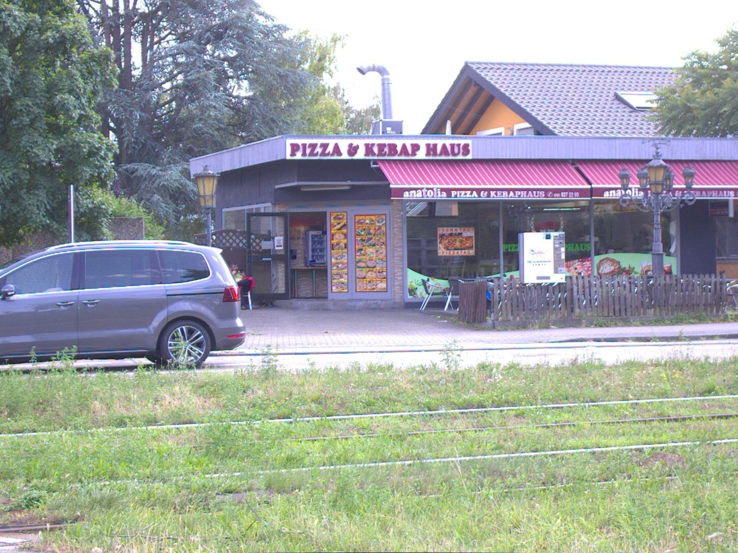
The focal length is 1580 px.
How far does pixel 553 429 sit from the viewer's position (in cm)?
1297

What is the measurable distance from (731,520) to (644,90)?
42.0 meters

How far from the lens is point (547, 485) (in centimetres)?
926

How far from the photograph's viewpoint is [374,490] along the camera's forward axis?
944cm

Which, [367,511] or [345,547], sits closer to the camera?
[345,547]

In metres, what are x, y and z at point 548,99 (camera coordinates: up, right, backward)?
(5.12, 5.25, -46.08)

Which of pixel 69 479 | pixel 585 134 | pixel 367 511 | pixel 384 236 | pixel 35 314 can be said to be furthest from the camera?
pixel 585 134

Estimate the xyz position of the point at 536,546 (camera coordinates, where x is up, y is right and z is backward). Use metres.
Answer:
(-1.26, 0.78, -7.39)

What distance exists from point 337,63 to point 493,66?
82.4 ft

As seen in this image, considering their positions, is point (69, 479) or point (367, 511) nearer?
point (367, 511)

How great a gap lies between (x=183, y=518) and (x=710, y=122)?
1308 inches

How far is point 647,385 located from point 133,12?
2045 inches

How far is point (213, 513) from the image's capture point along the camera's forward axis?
822 cm

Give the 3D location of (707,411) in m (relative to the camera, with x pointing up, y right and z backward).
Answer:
(-1.22, 3.09, -14.38)

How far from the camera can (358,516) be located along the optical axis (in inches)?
328

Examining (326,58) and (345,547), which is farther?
(326,58)

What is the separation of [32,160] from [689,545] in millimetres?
25189

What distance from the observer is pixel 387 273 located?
37275 millimetres

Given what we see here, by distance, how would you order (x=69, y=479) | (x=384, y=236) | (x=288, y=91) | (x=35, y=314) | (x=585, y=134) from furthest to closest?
(x=288, y=91) > (x=585, y=134) > (x=384, y=236) > (x=35, y=314) > (x=69, y=479)

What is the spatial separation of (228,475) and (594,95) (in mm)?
38047

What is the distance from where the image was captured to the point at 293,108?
63471 millimetres

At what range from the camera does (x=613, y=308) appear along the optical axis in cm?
3270

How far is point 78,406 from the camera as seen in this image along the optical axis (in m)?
13.8
